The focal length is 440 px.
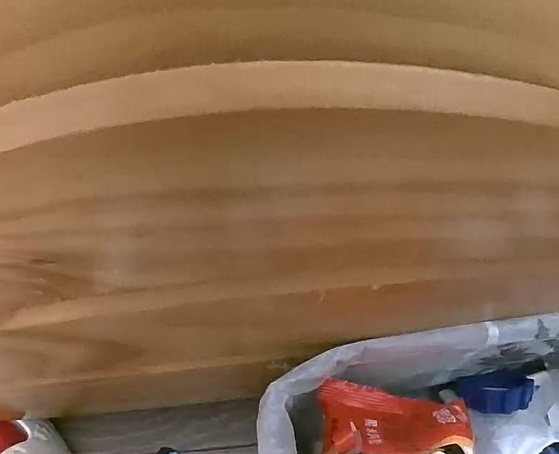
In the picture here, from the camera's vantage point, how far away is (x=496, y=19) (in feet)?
0.205

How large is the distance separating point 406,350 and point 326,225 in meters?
0.111

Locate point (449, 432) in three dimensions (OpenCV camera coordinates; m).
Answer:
(0.075, 0.090, 0.167)

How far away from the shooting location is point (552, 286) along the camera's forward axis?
16.5 centimetres

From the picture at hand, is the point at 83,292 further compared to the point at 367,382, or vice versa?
the point at 367,382

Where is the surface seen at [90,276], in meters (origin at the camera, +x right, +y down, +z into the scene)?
(-0.055, 0.011, 0.118)

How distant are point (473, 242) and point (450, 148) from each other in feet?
0.157

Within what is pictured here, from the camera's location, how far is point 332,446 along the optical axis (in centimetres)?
17.8

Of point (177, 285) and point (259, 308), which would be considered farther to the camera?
point (259, 308)

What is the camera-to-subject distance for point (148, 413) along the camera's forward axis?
0.341m

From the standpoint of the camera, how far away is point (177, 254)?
116 millimetres

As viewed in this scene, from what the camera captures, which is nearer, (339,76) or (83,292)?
(339,76)

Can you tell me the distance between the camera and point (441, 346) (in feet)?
0.642

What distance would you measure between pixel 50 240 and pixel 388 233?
0.296 feet

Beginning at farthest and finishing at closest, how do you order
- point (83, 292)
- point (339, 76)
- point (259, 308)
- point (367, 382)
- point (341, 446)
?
point (367, 382) → point (341, 446) → point (259, 308) → point (83, 292) → point (339, 76)

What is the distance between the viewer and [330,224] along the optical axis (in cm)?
11.2

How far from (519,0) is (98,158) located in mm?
81

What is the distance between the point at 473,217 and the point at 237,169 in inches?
2.64

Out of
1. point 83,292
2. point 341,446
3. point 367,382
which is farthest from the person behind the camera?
point 367,382

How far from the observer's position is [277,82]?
7.4cm

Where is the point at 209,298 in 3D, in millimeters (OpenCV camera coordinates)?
(-23, 23, 140)

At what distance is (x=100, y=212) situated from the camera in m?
0.096
